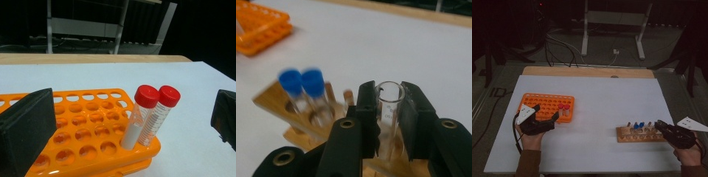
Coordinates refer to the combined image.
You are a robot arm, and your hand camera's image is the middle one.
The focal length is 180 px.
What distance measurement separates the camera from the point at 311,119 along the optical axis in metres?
0.152

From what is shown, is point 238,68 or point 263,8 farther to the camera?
point 263,8

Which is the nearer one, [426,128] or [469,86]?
[426,128]

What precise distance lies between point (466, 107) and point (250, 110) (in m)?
0.322

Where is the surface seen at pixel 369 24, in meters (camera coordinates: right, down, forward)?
(0.038, -0.155, 0.425)

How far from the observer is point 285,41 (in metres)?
0.417

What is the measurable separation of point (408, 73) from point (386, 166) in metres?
0.226

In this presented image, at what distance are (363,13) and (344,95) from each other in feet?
1.177

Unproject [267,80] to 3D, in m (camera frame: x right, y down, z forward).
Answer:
(-0.152, -0.014, 0.328)

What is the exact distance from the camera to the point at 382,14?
17.92 inches

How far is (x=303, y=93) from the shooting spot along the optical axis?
0.147 m

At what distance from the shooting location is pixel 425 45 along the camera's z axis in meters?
0.341

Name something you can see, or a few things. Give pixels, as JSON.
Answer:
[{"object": "open glass tube", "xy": [389, 108]}]

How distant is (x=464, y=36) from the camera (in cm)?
34.7

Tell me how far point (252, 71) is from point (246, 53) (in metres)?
0.048

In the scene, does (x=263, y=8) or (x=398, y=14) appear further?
(x=398, y=14)

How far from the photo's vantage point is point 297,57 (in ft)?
1.211

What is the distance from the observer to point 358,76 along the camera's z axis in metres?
0.306
